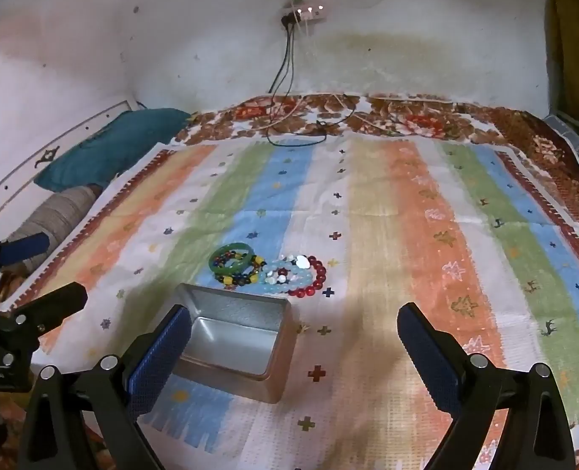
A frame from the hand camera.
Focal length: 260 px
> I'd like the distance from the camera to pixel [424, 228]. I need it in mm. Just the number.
404
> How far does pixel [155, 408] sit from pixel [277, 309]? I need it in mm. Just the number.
187
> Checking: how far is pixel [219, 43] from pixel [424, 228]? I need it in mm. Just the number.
1098
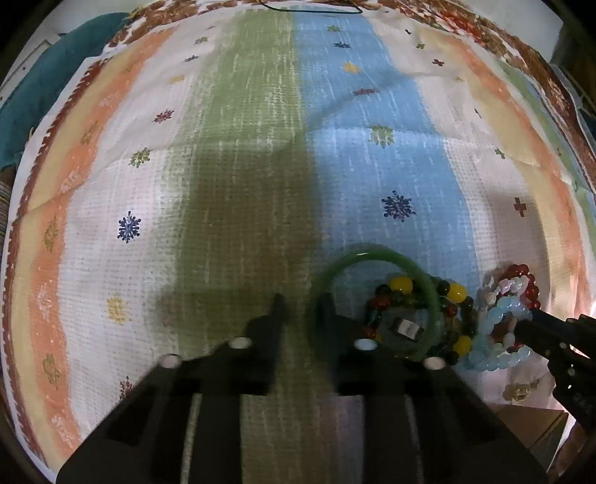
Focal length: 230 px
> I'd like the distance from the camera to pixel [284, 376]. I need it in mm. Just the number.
107
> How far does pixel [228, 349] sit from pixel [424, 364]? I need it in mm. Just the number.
74
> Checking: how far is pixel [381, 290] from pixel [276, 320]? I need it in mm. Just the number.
61
